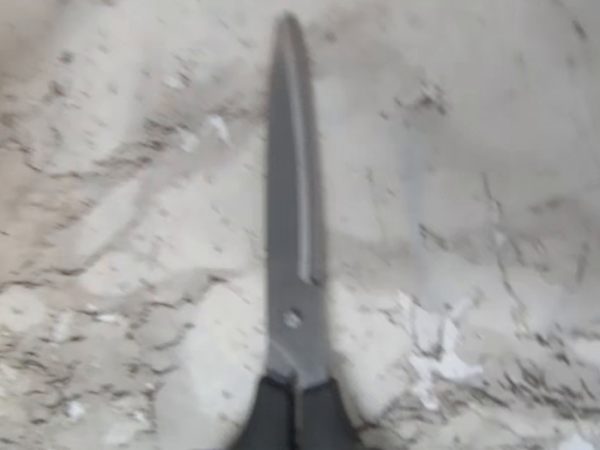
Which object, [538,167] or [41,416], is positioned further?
[41,416]

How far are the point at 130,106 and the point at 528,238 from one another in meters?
0.122

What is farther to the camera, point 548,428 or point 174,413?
point 174,413

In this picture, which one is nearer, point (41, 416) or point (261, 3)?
point (261, 3)

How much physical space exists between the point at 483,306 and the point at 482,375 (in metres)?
0.017

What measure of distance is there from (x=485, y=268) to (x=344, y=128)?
0.170 ft

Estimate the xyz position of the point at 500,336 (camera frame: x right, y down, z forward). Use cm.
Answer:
(5.2, 2.6, 16.0)

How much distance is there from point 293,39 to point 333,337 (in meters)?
0.081

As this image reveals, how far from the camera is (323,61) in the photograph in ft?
0.542

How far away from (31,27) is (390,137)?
125 mm

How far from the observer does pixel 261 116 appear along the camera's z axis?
170 mm

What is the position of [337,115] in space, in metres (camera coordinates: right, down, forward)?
(0.011, -0.030, 0.165)

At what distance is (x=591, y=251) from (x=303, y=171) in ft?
0.253

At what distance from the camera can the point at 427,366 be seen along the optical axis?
0.164 meters

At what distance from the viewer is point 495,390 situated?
0.161 meters

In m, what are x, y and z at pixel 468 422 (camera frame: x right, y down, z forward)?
(0.044, 0.048, 0.163)

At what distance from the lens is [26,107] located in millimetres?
187

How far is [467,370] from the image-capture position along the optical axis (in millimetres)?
162

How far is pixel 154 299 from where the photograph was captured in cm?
18.0

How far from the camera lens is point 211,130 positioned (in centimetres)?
17.3

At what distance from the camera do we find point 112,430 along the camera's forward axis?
0.185 meters
